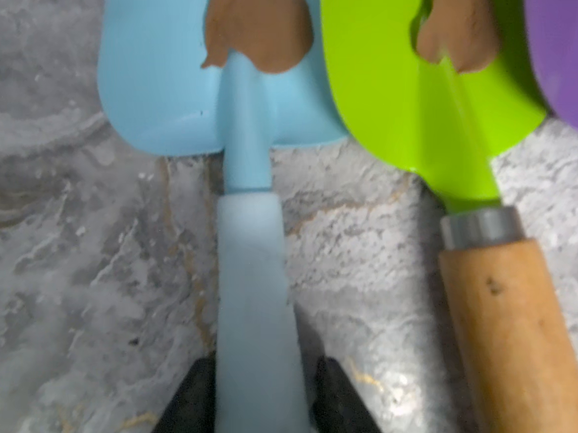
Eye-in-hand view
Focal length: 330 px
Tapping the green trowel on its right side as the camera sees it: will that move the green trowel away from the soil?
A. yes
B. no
B

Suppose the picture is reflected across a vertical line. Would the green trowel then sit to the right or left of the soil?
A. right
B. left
B

